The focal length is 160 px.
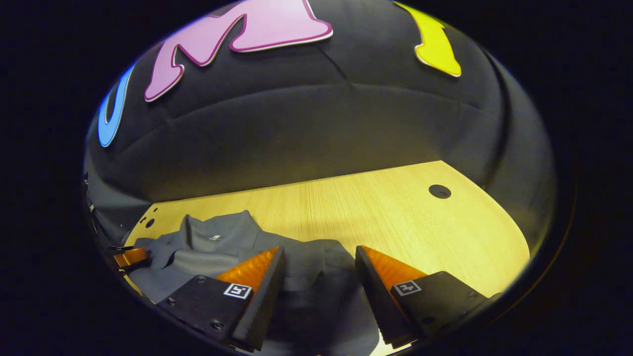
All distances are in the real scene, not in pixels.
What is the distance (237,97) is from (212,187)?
27.6 centimetres

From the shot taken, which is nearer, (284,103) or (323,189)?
(284,103)

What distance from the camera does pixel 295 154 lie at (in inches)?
12.24

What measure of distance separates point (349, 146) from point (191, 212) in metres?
0.454

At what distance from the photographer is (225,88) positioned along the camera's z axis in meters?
0.179

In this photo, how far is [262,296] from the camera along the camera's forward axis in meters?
0.065

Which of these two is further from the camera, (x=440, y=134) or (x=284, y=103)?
(x=440, y=134)

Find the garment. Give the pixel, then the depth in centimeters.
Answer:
(222, 247), 21.7 centimeters

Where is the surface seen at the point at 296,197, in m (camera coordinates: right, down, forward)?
(-0.043, 0.037, 0.334)

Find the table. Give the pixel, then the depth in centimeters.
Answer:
(395, 212), 24.8 centimeters

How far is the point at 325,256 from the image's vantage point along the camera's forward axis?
187mm

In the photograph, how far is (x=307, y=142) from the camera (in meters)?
0.292

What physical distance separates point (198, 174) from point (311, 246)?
0.328 metres

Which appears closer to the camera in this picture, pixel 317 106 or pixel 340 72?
pixel 340 72

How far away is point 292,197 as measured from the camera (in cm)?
33.9

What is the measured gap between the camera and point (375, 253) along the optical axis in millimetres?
122

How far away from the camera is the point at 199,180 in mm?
326

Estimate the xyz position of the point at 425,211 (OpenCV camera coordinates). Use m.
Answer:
(0.194, 0.059, 0.232)

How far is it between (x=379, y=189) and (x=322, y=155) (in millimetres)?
144
